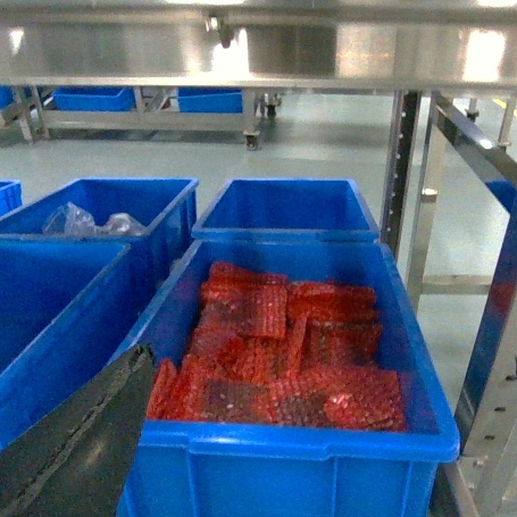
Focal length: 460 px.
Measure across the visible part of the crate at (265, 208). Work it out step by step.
Physical span ≈ 34.3 cm
Endpoints: (208, 208), (369, 210)
Span in the image = √((369 - 208)² + (210 - 208)²) = 161 px
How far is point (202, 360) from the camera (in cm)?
58.4
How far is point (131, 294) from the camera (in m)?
0.813
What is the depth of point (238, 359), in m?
0.620
